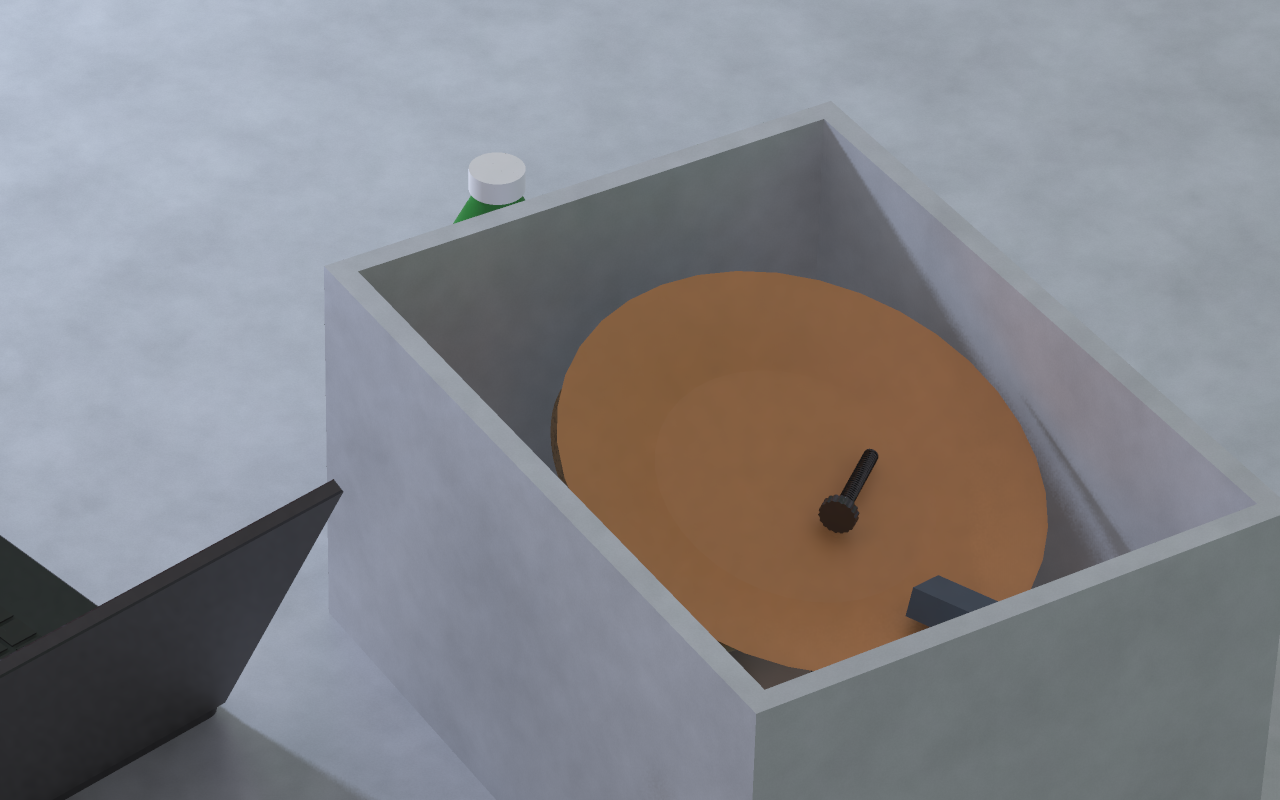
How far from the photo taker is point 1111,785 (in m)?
2.69

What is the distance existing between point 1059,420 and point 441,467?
0.31 metres

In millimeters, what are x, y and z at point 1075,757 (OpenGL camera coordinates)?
(206, -169, -2659)

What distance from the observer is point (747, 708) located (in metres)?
2.52

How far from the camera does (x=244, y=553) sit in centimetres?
265.9

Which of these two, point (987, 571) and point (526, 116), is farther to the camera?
point (526, 116)

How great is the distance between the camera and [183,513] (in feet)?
9.79

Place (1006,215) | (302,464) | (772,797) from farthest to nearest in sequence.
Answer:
(1006,215) → (302,464) → (772,797)

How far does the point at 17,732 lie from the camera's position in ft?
8.71

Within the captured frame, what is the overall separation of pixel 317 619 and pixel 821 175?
0.35m

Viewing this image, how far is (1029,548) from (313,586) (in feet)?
1.34

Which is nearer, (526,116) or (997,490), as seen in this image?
(997,490)

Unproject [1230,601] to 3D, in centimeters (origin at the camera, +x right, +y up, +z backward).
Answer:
(27.9, -9.5, -265.9)

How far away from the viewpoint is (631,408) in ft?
9.01

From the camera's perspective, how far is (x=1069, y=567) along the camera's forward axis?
9.266 ft

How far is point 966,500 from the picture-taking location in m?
2.77

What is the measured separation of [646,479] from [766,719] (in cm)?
23.3

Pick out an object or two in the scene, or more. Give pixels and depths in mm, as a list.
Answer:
- plate (779,428): 2773 mm
